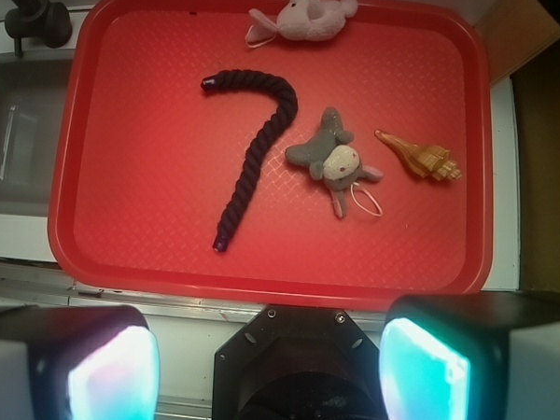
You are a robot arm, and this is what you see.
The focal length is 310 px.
Question: Check whether the camera can see a grey plush.
Answer: yes

Question: how far is pixel x=490, y=198 from the pink plush located at x=302, y=20 in real life
[millimetres] Roughly is fine.
Answer: around 239 millimetres

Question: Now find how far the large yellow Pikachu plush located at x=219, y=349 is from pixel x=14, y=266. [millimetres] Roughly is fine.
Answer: not in the image

Question: is the camera less than 180 millimetres away from pixel x=134, y=241
Answer: no

